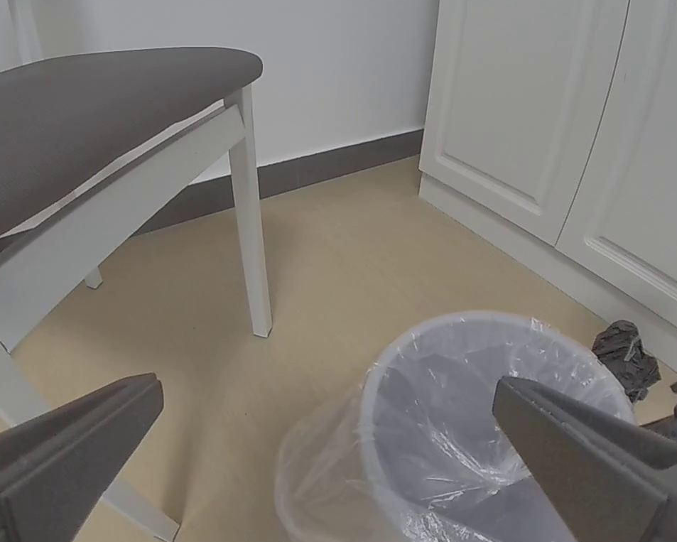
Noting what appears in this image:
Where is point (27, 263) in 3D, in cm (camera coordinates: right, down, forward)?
(-14.6, 0.2, 14.1)

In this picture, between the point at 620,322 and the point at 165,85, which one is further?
the point at 620,322

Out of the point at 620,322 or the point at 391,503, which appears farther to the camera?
the point at 620,322

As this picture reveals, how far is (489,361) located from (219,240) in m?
0.631

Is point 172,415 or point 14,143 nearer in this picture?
point 14,143

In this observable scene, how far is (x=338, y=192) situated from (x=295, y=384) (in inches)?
22.87

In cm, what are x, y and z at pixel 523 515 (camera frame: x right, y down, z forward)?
(14.6, 20.0, 25.4)

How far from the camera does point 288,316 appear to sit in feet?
2.136

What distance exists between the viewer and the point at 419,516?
0.217m

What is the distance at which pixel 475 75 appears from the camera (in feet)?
2.184

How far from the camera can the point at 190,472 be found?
43.6 cm

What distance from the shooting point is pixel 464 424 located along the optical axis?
1.054 ft

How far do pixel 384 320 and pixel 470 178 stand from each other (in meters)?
0.392

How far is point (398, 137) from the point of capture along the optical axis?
1089 mm

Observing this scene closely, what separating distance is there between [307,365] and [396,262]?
31.0 centimetres

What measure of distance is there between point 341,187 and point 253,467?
2.463 feet

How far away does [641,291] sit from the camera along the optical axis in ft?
1.815

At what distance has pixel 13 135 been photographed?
0.478ft

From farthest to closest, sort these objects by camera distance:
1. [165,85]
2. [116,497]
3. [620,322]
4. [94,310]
[94,310], [620,322], [116,497], [165,85]

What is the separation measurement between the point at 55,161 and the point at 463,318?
33.7cm

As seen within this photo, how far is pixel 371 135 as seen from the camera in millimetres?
1026

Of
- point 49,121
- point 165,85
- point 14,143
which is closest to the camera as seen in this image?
point 14,143

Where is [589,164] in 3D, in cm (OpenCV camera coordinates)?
(44.6, -17.1, 55.5)
